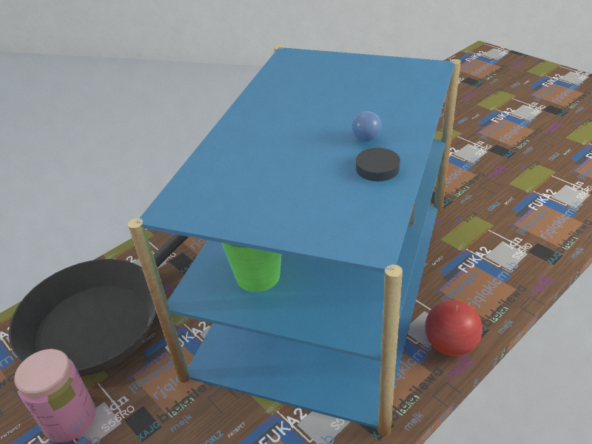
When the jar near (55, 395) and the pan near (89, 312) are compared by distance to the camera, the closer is the jar.
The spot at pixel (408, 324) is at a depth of 94 cm.
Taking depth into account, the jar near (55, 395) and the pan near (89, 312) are 26 cm apart.
